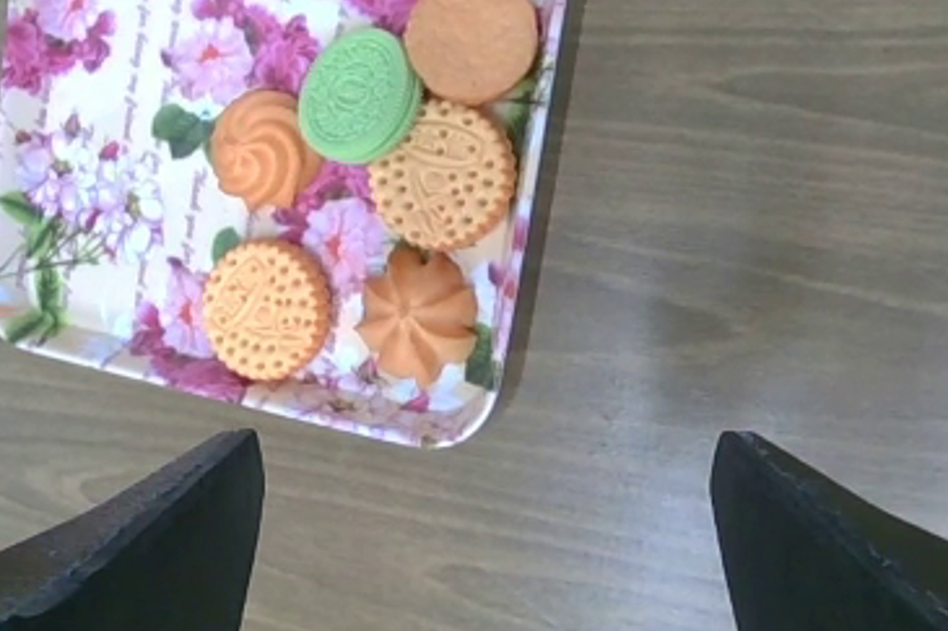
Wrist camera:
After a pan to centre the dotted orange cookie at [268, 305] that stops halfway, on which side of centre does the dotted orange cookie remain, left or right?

Left.

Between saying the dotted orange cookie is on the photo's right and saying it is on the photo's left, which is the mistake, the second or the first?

The first.

